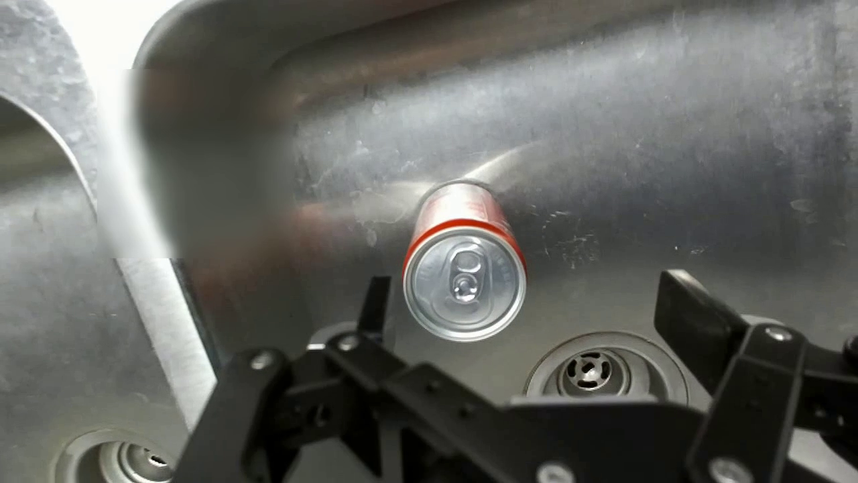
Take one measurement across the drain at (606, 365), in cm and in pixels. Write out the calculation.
Physical size ≈ 9.6 cm
Endpoints: (540, 362), (679, 369)
Size in pixels = √((679 − 540)² + (369 − 362)²) = 139 px
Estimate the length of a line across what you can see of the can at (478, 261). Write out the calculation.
Physical size ≈ 5.3 cm
Endpoints: (404, 261), (524, 261)
Size in pixels = 524 − 404 = 120 px
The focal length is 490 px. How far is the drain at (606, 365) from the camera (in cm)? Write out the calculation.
Distance from the camera = focal length × physical size / size in pixels = 490 × 9.6 / 139 = 33.8 cm
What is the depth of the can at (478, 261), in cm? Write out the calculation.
Distance from the camera = focal length × physical size / size in pixels = 490 × 5.3 / 120 = 21.6 cm
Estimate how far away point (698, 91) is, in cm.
29.1
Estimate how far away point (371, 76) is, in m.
0.299
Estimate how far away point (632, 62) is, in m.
0.289
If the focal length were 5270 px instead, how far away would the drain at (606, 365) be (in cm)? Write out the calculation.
Distance from the camera = focal length × physical size / size in pixels = 5270 × 9.6 / 139 = 364.0 cm
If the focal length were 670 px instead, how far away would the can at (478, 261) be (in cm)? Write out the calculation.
Distance from the camera = focal length × physical size / size in pixels = 670 × 5.3 / 120 = 29.6 cm
